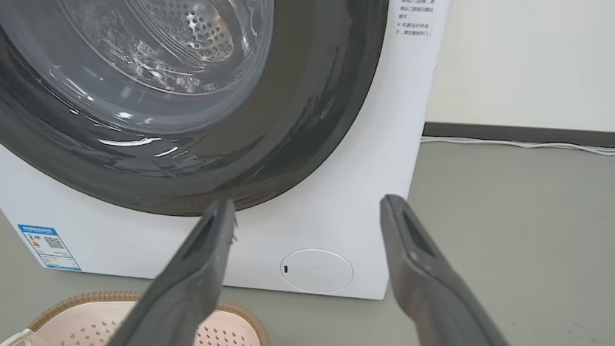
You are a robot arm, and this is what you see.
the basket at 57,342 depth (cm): 46.8
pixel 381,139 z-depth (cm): 43.5
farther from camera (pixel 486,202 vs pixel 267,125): pixel 486,202
